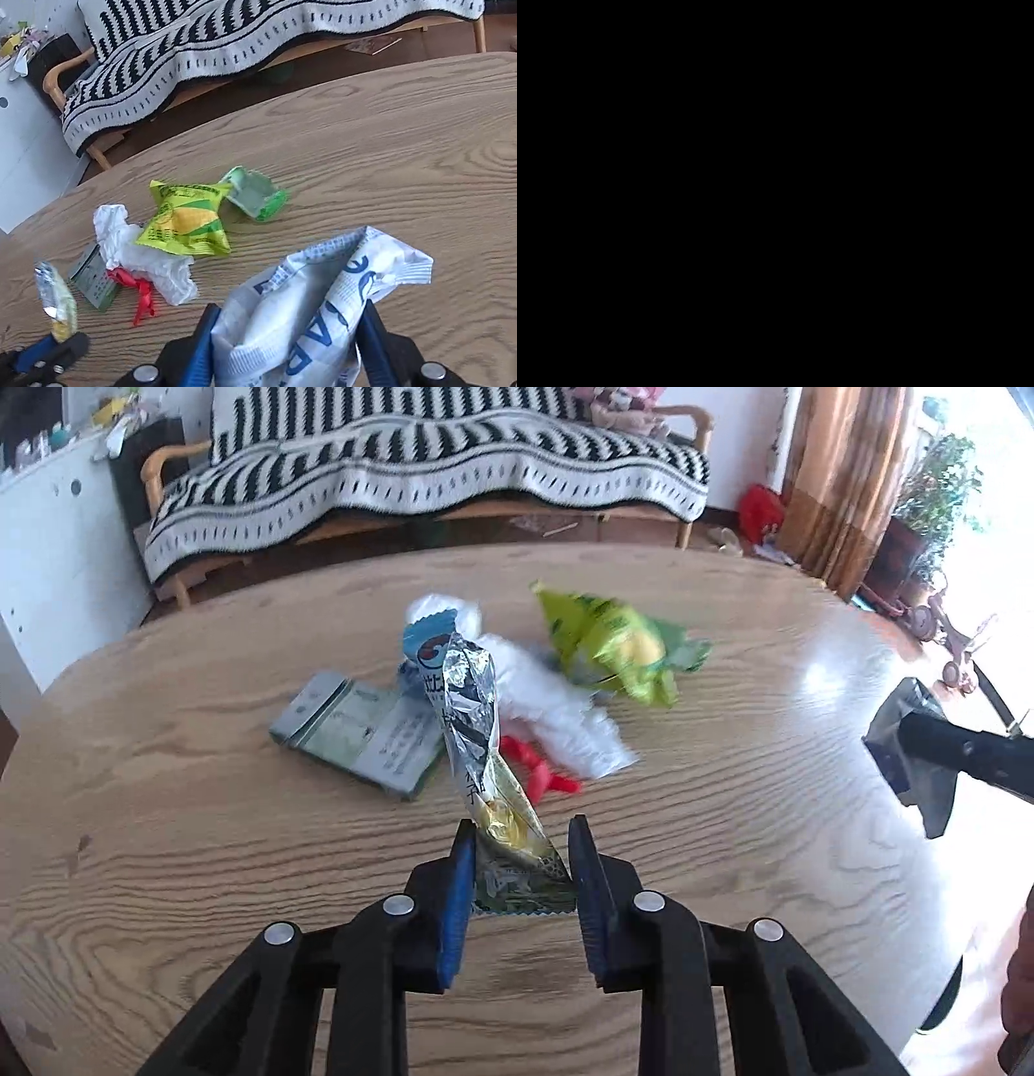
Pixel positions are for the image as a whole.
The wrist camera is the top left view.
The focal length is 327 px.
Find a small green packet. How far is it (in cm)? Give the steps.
Location: (256, 195)
Edges: (239, 208), (265, 175)
Apparent size = √((265 − 239)² + (208 − 175)²) = 42 px
Actual size ≈ 3.6 cm
Depth = focal length × actual size / apparent size = 327 × 3.6 / 42 = 28.0 cm
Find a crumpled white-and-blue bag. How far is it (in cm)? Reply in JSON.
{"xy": [314, 334], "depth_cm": 9.9}
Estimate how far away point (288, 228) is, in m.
0.275
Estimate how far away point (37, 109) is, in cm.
132.2
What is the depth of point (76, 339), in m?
0.192
